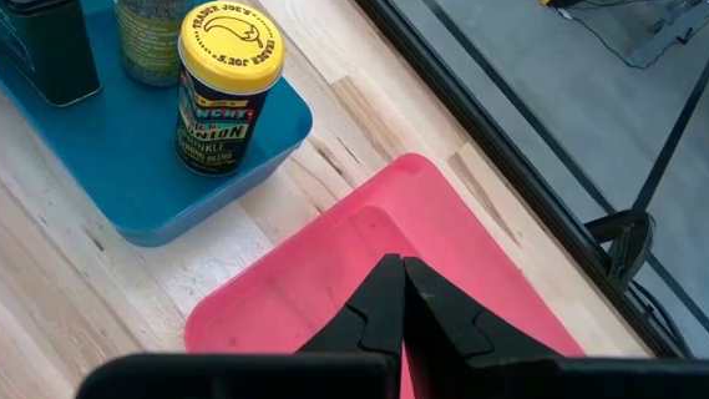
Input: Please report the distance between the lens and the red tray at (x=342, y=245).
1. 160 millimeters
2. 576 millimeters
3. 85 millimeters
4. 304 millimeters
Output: 4
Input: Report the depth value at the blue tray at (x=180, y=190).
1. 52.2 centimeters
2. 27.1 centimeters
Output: 2
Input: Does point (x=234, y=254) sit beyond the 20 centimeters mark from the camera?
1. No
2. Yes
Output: 2
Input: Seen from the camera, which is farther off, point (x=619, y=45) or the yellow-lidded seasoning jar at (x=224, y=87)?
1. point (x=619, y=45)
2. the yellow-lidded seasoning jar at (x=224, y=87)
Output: 1
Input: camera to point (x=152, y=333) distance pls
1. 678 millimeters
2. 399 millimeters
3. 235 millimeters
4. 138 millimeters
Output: 3
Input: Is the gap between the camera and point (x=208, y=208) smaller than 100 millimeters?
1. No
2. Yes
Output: 1
